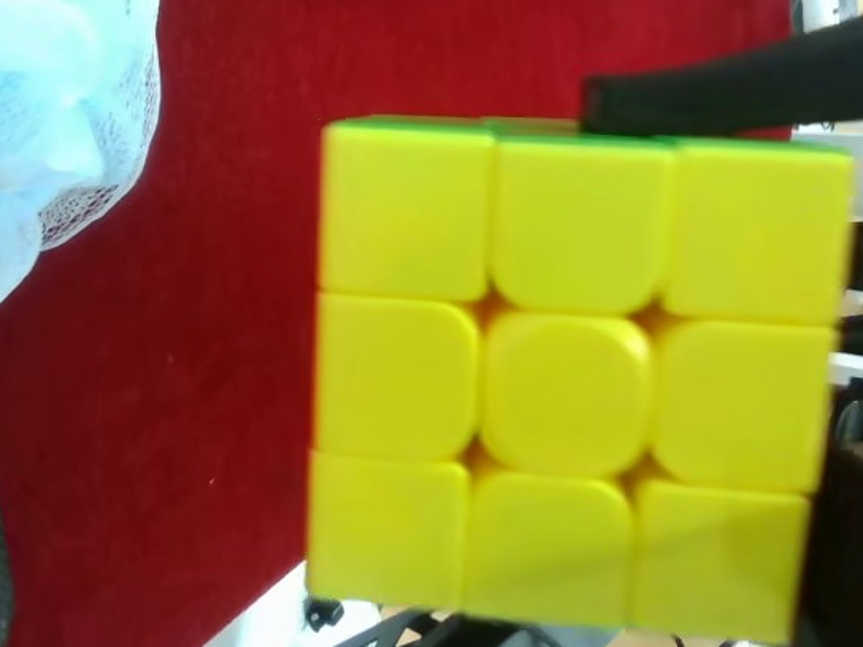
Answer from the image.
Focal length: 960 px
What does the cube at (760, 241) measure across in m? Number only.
0.019
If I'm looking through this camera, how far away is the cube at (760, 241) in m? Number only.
0.110
